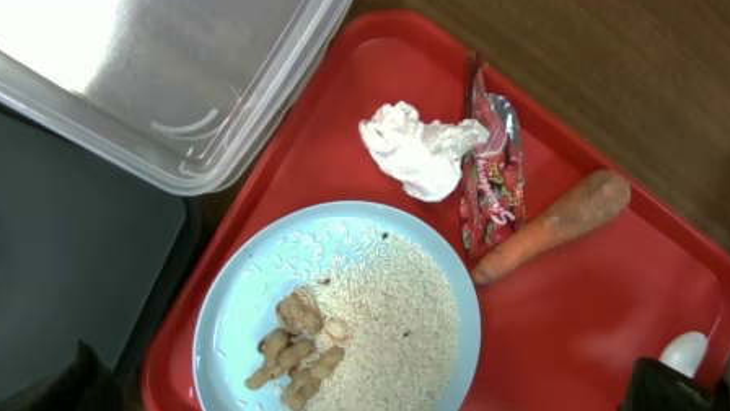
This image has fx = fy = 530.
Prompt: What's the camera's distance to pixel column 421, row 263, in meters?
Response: Depth: 0.357 m.

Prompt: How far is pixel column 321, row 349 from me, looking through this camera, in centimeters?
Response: About 34.2 cm.

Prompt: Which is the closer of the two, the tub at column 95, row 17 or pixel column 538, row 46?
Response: The tub at column 95, row 17, I think.

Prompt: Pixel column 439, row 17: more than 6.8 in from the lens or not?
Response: yep

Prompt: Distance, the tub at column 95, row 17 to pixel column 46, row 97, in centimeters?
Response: I get 5.4 cm.

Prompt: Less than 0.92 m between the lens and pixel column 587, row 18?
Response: yep

